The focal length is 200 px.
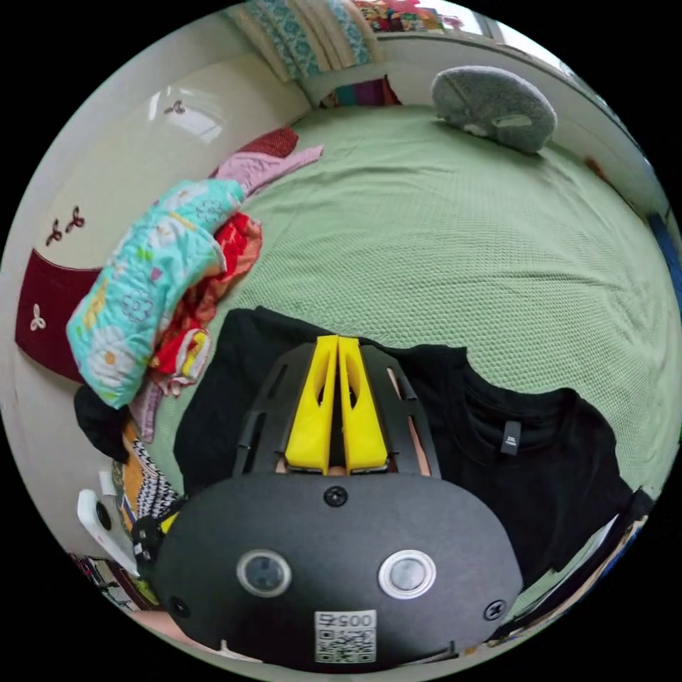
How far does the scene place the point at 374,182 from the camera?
0.35 metres

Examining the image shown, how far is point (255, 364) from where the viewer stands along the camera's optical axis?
24.8 cm

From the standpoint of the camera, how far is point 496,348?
0.652ft

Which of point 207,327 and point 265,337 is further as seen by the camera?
point 207,327

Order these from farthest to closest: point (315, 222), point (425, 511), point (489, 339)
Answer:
point (315, 222)
point (489, 339)
point (425, 511)

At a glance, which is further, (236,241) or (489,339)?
(236,241)

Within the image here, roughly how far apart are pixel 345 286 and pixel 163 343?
1.329 ft

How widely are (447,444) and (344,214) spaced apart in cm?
41.7

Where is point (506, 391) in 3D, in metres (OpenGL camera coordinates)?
(0.187, -0.053, -0.177)

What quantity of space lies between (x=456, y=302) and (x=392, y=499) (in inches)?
9.78

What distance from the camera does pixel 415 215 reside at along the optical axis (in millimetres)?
292

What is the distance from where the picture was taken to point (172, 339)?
13.37 inches

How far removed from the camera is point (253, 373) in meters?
0.24

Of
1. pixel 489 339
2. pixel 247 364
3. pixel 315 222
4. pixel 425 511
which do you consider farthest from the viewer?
pixel 315 222

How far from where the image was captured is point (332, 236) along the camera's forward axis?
33.7 cm

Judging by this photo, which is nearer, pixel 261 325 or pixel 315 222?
pixel 261 325

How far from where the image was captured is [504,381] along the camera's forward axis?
0.614 feet

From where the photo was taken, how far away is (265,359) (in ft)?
0.81

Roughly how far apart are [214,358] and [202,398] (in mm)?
66

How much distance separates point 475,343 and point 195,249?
484mm

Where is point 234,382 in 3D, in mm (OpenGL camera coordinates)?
(-151, -54, -251)

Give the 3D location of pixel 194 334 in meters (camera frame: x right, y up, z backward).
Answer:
(-0.311, 0.019, -0.348)

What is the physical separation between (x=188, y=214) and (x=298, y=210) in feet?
0.83
